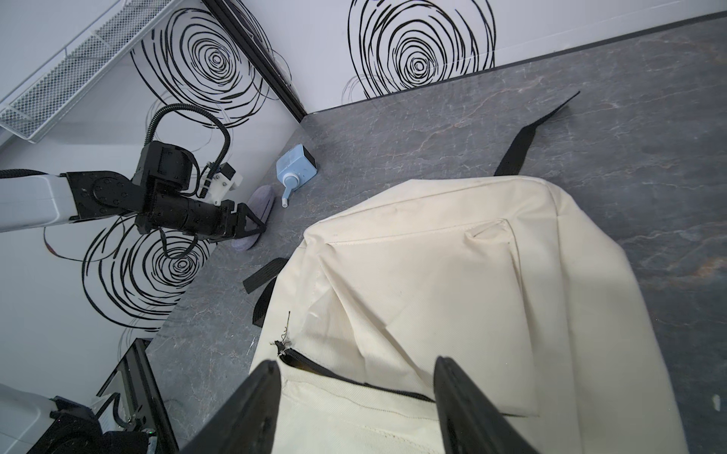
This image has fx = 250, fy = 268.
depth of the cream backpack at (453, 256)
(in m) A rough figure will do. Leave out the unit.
0.25
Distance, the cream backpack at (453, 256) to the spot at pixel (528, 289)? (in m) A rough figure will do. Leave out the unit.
0.07
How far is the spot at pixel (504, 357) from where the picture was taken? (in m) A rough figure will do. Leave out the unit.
0.18
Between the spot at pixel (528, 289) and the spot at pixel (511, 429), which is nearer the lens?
spot at pixel (511, 429)
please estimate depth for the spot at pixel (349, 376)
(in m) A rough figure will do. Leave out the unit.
0.22
